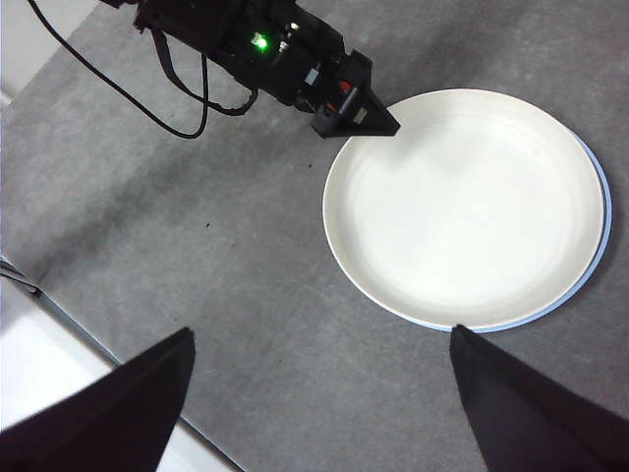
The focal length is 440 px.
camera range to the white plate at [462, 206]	36.6 centimeters
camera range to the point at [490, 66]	42.5 centimeters
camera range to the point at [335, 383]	34.2 centimeters
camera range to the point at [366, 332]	35.2 centimeters
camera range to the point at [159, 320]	42.1 centimeters
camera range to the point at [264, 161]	46.2 centimeters
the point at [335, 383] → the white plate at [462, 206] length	17.5 centimeters
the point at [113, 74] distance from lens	63.3 centimeters
